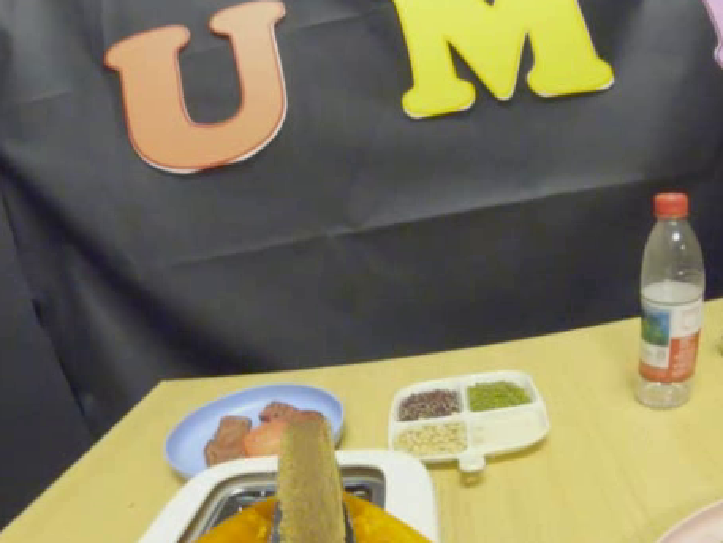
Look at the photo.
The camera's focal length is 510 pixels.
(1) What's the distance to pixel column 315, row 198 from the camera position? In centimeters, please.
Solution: That's 76 cm.
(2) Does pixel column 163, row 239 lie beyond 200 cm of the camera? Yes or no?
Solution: no
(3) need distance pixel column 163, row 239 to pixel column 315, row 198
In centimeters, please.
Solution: ~26 cm
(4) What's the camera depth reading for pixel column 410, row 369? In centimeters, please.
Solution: It's 66 cm away.
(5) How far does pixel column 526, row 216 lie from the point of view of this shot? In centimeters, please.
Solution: 75 cm from the camera.
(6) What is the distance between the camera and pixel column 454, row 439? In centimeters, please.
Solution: Looks like 46 cm.
